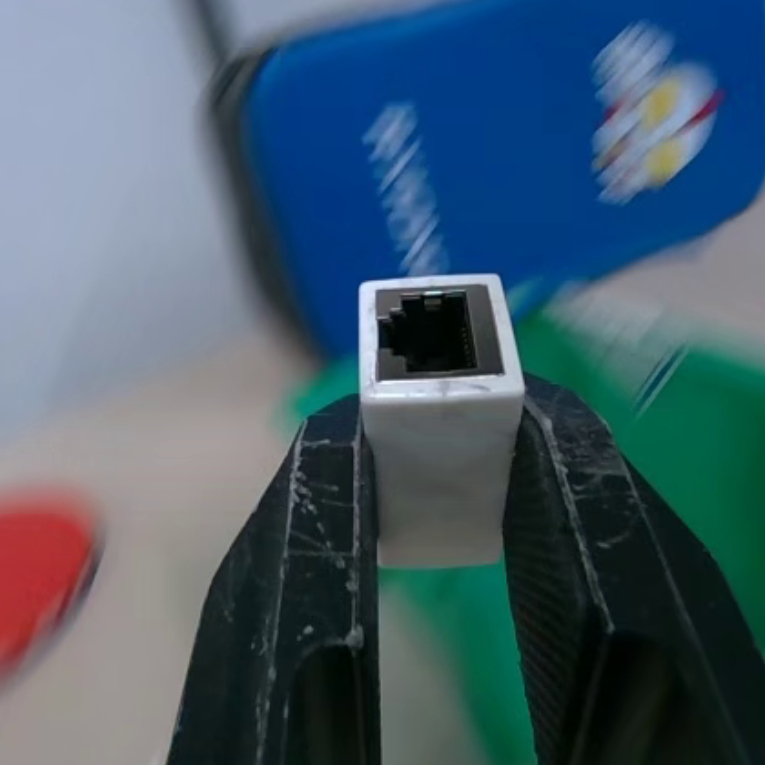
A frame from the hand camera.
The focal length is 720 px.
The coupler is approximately 17 mm in width.
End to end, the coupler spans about 39 mm.
